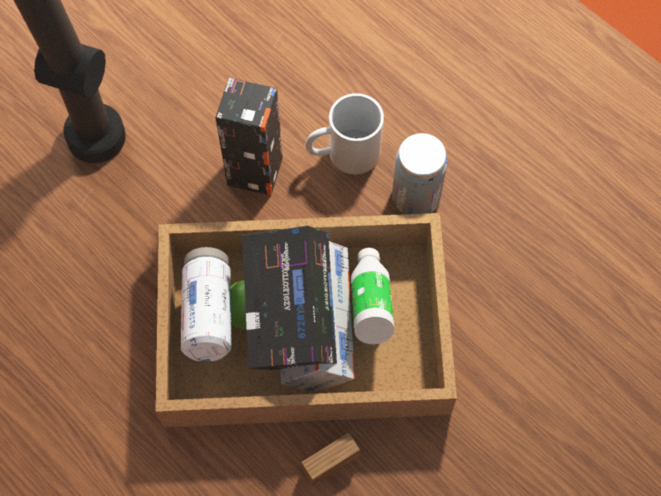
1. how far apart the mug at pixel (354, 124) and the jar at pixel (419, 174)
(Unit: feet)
~0.6 feet.
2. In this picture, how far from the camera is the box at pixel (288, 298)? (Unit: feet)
~4.8 feet.
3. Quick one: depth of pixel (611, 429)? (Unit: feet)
~5.1 feet.
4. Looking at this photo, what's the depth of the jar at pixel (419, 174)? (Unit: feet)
~5.1 feet.
